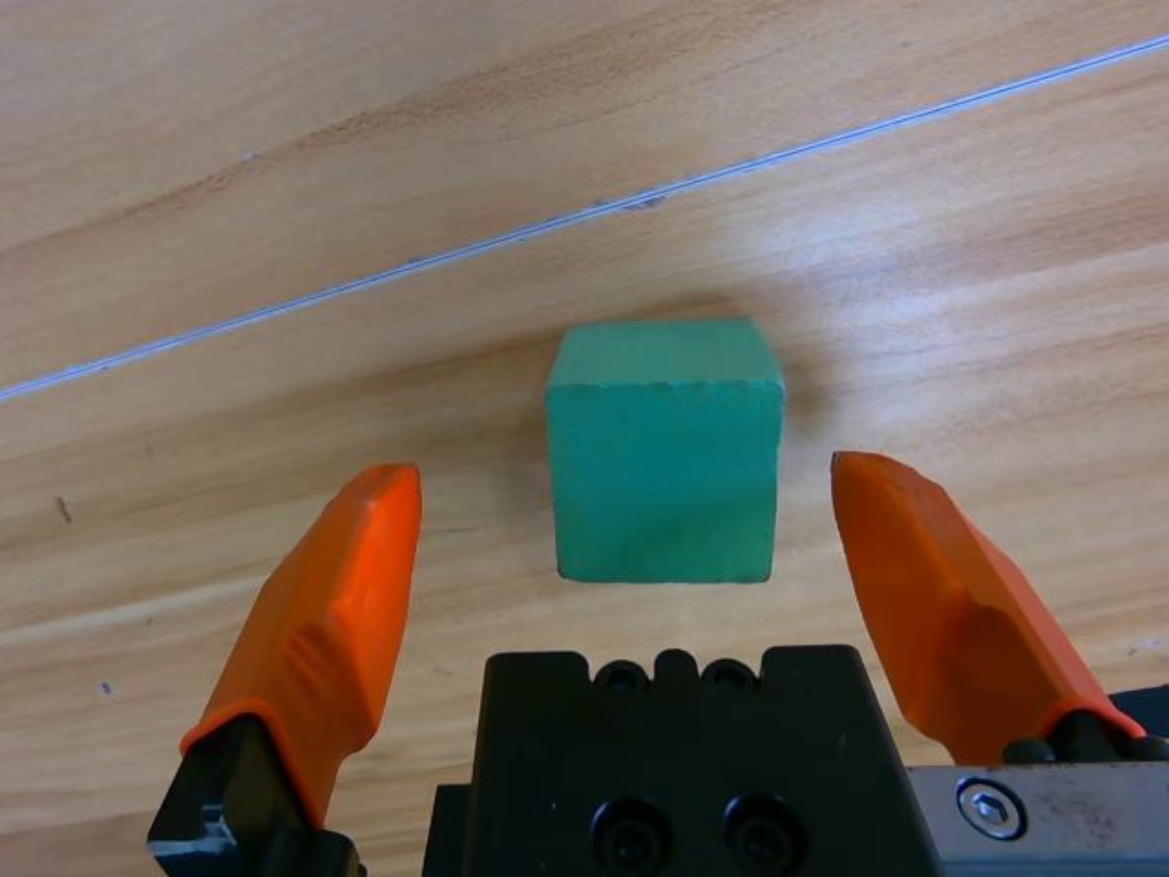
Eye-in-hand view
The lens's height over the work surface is 6.1 inches.
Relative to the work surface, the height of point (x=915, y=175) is 0.0 inches.
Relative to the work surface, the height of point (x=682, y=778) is 4.2 inches.
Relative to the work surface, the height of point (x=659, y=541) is 1.6 inches.
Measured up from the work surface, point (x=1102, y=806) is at 4.1 inches.
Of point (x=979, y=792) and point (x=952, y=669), point (x=952, y=669) is lower.
